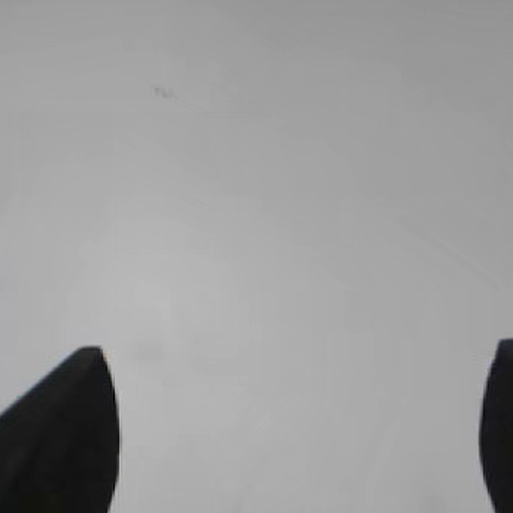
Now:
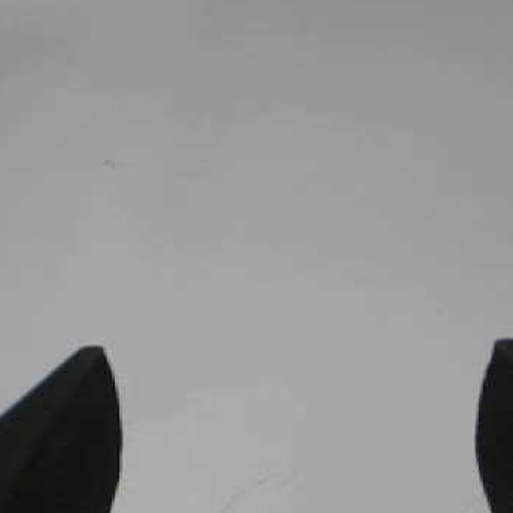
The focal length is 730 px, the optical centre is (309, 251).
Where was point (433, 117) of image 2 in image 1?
[506, 39]
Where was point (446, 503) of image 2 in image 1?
[457, 492]
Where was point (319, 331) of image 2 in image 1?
[356, 299]
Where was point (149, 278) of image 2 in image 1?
[191, 218]
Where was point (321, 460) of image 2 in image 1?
[346, 436]
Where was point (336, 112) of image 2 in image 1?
[399, 22]
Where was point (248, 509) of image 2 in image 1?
[275, 477]
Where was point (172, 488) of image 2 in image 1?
[207, 449]
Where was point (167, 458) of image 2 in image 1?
[204, 419]
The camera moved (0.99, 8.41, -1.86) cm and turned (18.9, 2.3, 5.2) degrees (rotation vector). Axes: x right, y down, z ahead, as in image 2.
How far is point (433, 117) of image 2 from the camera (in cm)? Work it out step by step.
Same point in image 1: (506, 39)
Lens distortion: small
Corrected for the turn = (506, 39) rotated by (-18.9, -2.3, -5.2) degrees = (459, 271)
Shift in y = 271 - 117 = 154 px
Pixels from centre = 271 - 251 = 20 px
Depth = (focal length · move down - pixels from centre · move ahead) / shift = (730 · 8.41 - 20 · (-1.86)) / 154 = (6139.3 - (-37.2)) / 154 = 6176.5 / 154 = 40.1 cm
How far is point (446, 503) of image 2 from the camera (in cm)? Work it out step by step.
Same point in image 1: (457, 492)
Lens distortion: small
Corrected for the turn = (457, 492) rotated by (-18.9, -2.3, -5.2) degrees = (488, 783)
Shift in y = 783 - 503 = 280 px
Pixels from centre = 783 - 251 = 532 px
Depth = (focal length · move down - pixels from centre · move ahead) / shift = (730 · 8.41 - 532 · (-1.86)) / 280 = (6139.3 - (-989.52)) / 280 = 7128.82 / 280 = 25.5 cm
